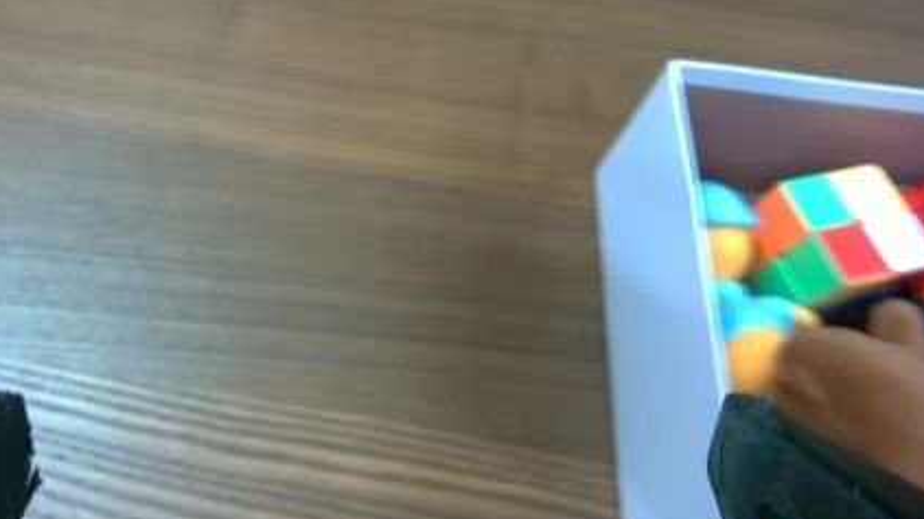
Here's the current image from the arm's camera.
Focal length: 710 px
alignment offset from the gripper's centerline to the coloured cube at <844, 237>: right: 0.197 m, then down: 0.081 m
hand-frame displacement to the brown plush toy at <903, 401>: right: 0.167 m, then down: 0.089 m, then forward: 0.098 m
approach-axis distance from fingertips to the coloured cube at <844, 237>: 0.185 m
